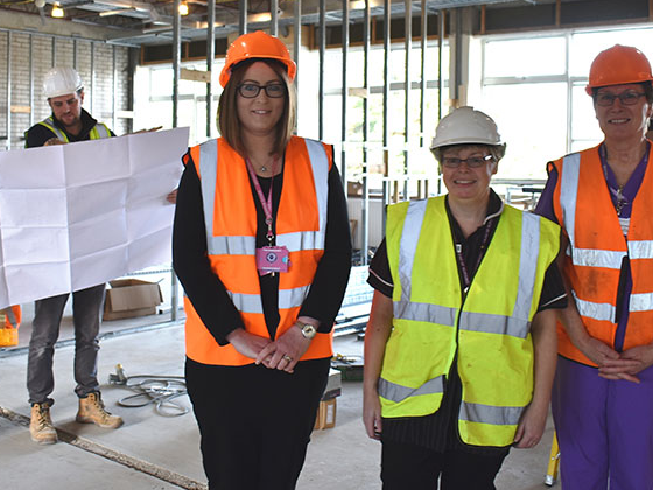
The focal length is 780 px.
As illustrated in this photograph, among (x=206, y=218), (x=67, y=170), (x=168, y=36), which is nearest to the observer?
(x=206, y=218)

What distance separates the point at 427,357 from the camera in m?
2.13

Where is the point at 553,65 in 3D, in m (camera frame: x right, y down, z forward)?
(3.81, -3.01, 13.27)

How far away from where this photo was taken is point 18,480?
11.6ft

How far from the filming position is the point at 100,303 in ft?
14.0

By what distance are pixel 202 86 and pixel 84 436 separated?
14.4 meters

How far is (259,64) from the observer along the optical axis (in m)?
2.15

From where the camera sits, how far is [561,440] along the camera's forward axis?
2.52 meters

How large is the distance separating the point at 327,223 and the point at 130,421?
265 cm

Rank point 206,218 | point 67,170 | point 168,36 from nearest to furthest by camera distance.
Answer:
1. point 206,218
2. point 67,170
3. point 168,36

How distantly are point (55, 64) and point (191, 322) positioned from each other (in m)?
15.5

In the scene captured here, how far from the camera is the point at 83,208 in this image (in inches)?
159

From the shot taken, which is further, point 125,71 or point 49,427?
point 125,71

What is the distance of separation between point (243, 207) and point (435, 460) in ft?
2.90

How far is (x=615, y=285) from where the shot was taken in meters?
2.43

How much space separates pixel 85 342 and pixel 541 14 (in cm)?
1086

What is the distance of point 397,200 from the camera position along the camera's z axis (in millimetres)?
12111

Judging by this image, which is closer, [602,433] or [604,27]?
[602,433]

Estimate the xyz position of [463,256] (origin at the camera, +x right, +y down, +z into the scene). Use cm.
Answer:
(38, 3, 216)

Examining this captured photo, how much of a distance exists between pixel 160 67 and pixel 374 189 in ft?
20.9

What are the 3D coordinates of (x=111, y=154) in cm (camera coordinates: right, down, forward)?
(-114, -48, 404)

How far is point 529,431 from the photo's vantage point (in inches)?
84.7

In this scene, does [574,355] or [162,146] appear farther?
[162,146]
